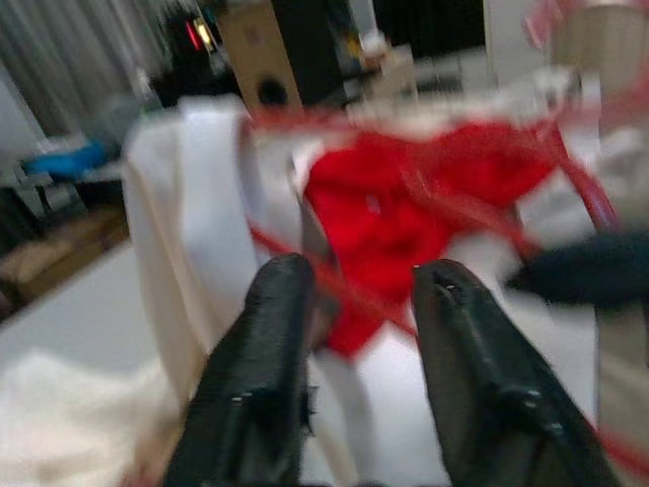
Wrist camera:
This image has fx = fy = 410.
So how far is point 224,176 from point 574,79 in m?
I get 0.713 meters.
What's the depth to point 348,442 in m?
Its depth is about 0.265 meters.
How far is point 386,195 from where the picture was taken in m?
0.478 meters, roughly.
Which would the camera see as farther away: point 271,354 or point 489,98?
Point 489,98 is the farther one.
